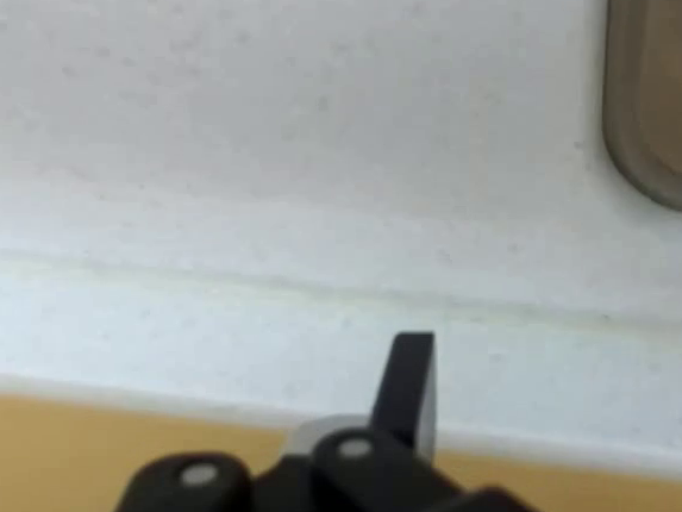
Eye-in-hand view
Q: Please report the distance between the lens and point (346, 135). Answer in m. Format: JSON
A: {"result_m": 0.271}
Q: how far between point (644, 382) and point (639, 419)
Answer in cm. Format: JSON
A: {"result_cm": 1.4}
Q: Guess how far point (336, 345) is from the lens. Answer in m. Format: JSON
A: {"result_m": 0.315}
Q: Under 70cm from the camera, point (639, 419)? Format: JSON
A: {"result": true}
